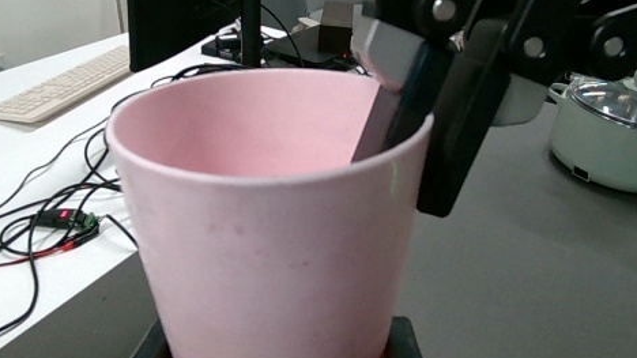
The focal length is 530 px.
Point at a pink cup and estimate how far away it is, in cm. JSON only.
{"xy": [272, 238], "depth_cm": 9.2}
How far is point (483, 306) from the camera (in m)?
0.679
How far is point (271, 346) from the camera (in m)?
0.108
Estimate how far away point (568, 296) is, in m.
0.708
